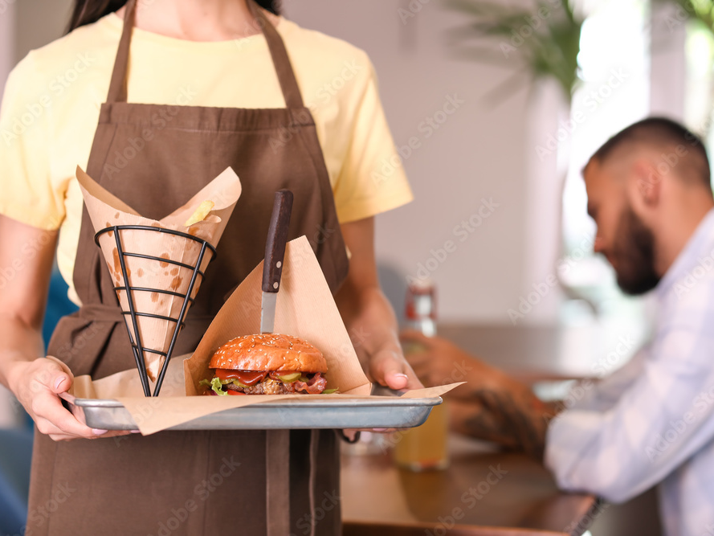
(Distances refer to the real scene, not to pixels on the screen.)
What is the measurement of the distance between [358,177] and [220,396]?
0.49m

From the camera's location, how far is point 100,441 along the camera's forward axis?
2.82 feet

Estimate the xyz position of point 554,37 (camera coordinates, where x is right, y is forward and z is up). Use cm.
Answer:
(91, 317, 106)

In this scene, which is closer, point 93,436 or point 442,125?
point 93,436

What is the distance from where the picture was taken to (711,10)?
2937mm

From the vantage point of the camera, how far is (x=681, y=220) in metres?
1.54

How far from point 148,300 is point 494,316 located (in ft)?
11.0

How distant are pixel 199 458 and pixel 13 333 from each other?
0.95 feet

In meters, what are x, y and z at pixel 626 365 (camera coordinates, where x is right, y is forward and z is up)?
(0.68, 1.72, -0.24)

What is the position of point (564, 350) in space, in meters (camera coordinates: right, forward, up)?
(0.84, 2.78, -0.33)

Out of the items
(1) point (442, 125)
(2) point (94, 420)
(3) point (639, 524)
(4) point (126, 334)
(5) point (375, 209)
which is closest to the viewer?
(2) point (94, 420)

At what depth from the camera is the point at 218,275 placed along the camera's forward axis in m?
0.90

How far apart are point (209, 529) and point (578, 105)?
3635 mm

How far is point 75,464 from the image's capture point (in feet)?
2.82

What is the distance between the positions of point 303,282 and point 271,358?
113mm

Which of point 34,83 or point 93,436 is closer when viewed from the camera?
point 93,436

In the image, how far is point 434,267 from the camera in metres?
3.87

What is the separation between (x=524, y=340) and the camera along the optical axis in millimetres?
3032

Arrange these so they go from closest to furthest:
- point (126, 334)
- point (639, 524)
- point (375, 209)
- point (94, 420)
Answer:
point (94, 420)
point (126, 334)
point (375, 209)
point (639, 524)

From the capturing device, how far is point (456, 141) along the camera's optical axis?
386cm

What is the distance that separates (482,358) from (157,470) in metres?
1.90

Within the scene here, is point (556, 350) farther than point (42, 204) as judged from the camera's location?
Yes

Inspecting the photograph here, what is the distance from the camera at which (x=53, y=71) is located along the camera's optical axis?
89 centimetres
